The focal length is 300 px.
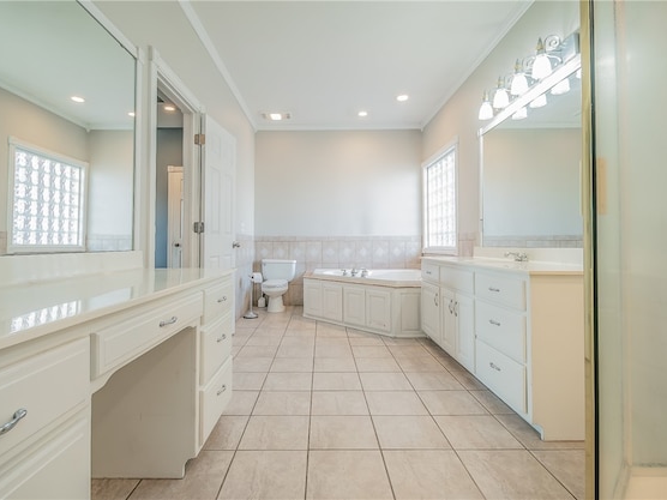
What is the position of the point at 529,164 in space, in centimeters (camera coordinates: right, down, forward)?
(143, -63, 228)

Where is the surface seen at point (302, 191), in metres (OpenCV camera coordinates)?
(-0.48, -0.88, 4.41)

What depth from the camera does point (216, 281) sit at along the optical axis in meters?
1.35

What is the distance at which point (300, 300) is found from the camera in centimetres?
437

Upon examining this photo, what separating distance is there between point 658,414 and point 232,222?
2.96 metres

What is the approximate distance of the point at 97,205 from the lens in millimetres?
1305

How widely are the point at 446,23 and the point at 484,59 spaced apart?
23.9 inches

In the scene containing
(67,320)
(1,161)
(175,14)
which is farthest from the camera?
(175,14)

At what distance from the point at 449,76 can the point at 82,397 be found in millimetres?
3745

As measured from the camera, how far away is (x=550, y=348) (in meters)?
1.48

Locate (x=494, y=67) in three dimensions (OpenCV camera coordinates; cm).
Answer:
(137, -156, 263)

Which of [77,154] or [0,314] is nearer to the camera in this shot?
[0,314]

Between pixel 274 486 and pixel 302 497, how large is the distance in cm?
12

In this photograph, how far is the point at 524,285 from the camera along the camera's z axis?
4.98 feet

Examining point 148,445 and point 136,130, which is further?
point 136,130

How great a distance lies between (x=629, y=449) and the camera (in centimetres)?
85

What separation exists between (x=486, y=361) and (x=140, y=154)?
233 cm

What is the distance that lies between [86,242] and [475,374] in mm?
2287

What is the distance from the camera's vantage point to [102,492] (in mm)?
1067

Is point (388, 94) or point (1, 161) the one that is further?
point (388, 94)

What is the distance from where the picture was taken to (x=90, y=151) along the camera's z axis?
4.14ft

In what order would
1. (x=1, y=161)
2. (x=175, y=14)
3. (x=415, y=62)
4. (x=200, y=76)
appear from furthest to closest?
(x=415, y=62), (x=200, y=76), (x=175, y=14), (x=1, y=161)

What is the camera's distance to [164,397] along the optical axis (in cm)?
113
